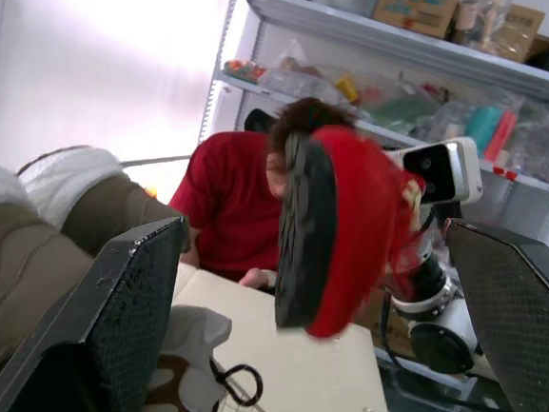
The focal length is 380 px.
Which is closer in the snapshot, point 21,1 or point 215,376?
point 215,376

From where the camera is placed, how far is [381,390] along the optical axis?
2.072 feet

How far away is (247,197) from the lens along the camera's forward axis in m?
1.025

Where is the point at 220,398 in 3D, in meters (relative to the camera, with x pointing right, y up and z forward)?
(-0.040, -0.142, 0.278)

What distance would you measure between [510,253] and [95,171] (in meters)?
0.247

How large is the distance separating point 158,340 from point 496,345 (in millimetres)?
73

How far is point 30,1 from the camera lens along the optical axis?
0.949 meters

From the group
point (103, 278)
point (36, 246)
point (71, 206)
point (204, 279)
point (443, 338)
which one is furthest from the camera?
point (204, 279)

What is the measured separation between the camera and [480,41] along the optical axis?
4.662ft

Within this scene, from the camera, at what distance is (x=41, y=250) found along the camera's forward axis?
0.169 m

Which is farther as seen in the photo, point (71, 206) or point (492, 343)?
point (71, 206)

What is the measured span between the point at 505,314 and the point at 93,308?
0.078 m

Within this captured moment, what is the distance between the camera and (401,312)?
1.192 feet

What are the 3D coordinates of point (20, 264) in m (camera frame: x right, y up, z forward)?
(-0.108, -0.025, 0.160)

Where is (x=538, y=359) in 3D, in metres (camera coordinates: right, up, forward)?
(0.047, -0.028, 0.066)

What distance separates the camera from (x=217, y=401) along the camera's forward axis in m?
0.278

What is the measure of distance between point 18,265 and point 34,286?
12mm

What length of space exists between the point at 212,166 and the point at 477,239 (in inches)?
37.22

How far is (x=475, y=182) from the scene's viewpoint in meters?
0.259

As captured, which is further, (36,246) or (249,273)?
(249,273)

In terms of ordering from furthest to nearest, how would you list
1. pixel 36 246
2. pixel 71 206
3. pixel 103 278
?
pixel 71 206 > pixel 36 246 > pixel 103 278

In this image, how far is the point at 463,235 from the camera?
0.314 feet

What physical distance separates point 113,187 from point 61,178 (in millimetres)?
31
